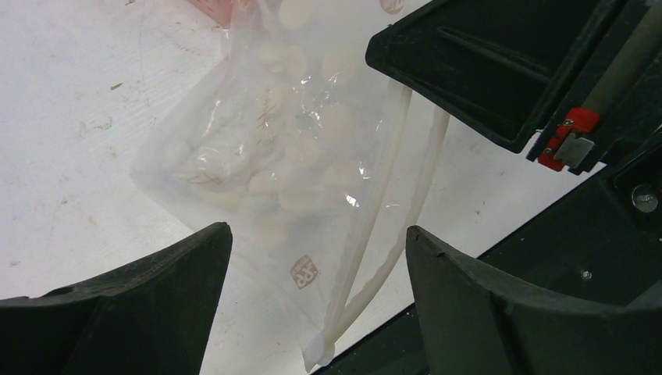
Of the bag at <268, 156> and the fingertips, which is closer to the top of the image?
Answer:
The bag at <268, 156> is closer to the top edge than the fingertips.
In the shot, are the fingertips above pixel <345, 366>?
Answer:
Yes.
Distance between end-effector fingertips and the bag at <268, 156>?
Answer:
Distance is 209 mm.
